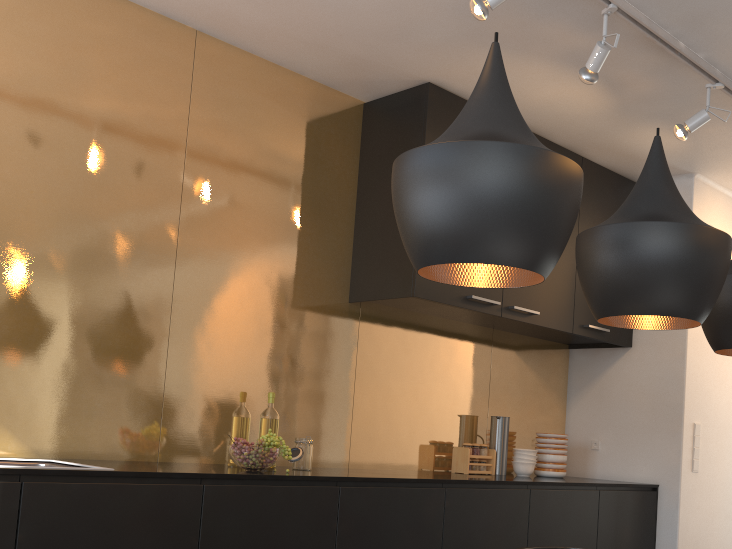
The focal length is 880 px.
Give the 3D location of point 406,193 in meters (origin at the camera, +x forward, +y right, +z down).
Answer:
(1.83, 0.08, -0.16)

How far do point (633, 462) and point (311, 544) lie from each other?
106 inches

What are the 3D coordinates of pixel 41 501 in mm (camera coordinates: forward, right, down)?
(2709, -992, 694)

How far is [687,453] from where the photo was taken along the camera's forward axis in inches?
201

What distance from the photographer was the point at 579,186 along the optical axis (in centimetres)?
183

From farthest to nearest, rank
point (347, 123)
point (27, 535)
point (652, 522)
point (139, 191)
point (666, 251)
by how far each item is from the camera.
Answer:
point (652, 522), point (347, 123), point (139, 191), point (27, 535), point (666, 251)

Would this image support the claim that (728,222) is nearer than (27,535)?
No

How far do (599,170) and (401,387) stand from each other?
1.83 meters

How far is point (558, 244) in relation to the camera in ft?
5.95

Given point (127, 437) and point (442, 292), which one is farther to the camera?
point (442, 292)

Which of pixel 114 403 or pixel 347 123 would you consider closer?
pixel 114 403

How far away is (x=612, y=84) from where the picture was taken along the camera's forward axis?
4.24 m

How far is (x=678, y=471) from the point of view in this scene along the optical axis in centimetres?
507

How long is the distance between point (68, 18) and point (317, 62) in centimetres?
113

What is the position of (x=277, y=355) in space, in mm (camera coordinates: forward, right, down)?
(4216, -420, 386)

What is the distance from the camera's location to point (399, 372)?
4.74 meters

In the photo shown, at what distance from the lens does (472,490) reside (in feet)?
13.2

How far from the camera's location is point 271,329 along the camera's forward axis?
421 cm

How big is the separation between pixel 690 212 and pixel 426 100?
2245 millimetres

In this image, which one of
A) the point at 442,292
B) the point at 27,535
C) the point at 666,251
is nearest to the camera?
the point at 666,251

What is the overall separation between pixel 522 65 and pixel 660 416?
7.77 feet

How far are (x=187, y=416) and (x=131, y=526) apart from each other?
1.00 meters

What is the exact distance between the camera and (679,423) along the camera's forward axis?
512cm
